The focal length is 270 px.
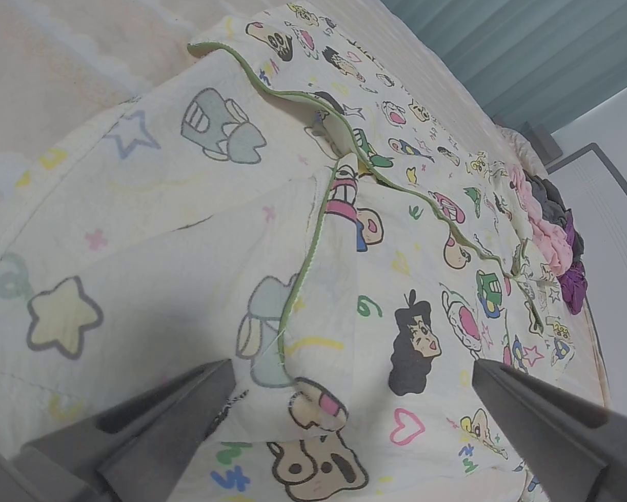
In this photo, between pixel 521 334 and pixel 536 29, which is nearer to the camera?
pixel 521 334

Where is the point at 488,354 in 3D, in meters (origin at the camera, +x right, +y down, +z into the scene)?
(0.141, 0.088, 0.182)

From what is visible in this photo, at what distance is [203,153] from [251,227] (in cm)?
4.3

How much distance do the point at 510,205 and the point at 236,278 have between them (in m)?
0.48

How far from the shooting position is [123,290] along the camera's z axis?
79 millimetres

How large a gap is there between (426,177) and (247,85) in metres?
0.18

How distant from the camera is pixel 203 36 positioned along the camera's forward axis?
0.14 meters

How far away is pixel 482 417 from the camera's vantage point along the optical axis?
0.15 metres

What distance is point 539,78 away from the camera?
3.302 feet

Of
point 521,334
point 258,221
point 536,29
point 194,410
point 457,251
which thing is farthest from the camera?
point 536,29

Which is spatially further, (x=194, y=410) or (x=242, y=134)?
(x=242, y=134)

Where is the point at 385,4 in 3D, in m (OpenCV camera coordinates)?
(0.321, -1.242, 0.982)

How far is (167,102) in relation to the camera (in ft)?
0.35

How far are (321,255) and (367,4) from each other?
0.88 metres

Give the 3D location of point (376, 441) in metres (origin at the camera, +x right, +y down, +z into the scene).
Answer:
(0.025, 0.086, 0.102)

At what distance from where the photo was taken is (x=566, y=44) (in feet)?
2.57

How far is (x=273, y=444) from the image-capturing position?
0.08 m

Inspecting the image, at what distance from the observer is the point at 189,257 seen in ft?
0.31

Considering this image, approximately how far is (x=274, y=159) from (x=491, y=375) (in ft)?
0.46

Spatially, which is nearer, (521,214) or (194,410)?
(194,410)

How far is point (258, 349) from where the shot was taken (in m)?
0.10

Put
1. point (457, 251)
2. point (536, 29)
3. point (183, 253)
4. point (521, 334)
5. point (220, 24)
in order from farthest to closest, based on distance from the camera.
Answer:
point (536, 29) > point (521, 334) > point (457, 251) > point (220, 24) > point (183, 253)

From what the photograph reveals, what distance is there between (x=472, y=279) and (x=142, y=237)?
24.2 centimetres
